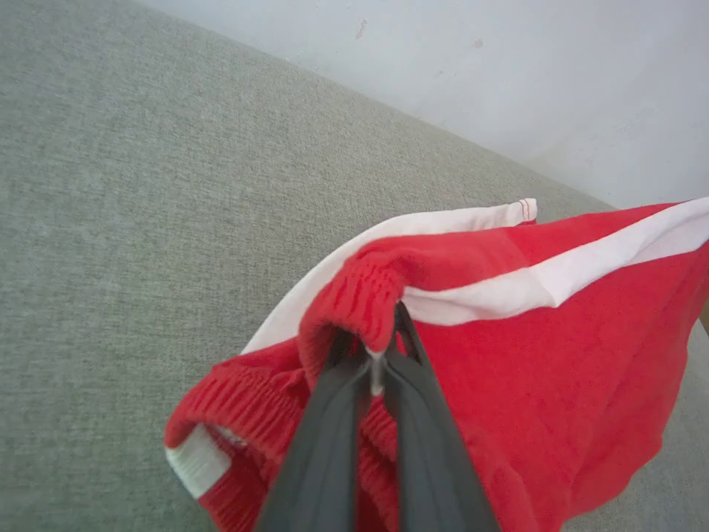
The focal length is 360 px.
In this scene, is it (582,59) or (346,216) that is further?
(582,59)

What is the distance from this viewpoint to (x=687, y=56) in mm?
386

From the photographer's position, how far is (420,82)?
421 mm

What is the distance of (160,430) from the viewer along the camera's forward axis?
121 mm

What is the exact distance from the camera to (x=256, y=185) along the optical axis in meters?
0.186

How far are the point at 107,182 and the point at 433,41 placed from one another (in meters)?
0.359

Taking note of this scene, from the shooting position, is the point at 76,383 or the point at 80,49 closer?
the point at 76,383

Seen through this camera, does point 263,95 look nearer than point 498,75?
Yes

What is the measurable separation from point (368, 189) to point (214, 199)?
0.299ft

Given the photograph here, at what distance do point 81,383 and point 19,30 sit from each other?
17.8 cm

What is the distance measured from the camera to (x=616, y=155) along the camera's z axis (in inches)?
21.32

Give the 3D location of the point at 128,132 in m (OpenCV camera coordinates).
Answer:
(-0.102, -0.061, 0.170)

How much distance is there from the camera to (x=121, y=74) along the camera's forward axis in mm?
187

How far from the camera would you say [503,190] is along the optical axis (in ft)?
1.045

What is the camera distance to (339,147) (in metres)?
0.235

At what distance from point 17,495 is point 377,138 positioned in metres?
0.251

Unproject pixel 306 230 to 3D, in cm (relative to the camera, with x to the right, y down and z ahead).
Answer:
(-2.4, -1.8, 18.5)
